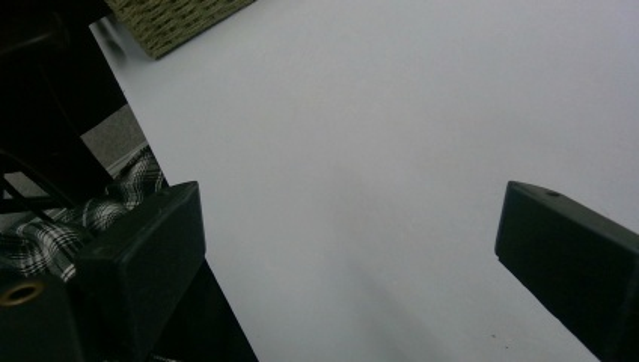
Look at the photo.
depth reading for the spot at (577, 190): 19.0 cm.
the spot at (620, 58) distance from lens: 22.9 cm.
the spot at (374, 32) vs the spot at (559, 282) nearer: The spot at (559, 282).
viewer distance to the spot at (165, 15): 35.2 cm.
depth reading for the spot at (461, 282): 18.0 cm.
